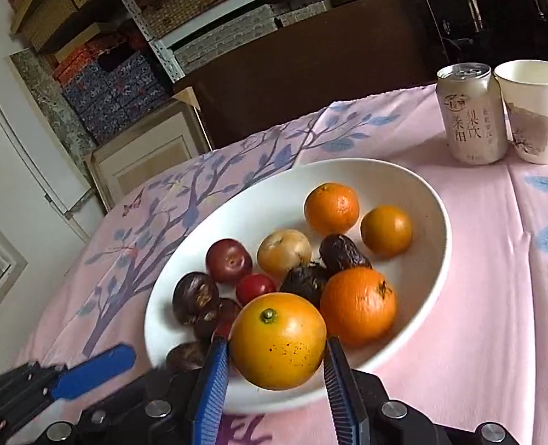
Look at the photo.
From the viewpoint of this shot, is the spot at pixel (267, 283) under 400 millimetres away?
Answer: Yes.
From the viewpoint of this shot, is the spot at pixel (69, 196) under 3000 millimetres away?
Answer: Yes.
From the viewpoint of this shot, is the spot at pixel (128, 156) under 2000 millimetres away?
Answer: Yes.
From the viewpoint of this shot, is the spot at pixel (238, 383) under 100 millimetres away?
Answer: No.
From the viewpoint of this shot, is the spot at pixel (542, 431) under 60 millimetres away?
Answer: No.
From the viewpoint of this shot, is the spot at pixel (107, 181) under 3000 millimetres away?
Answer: Yes.
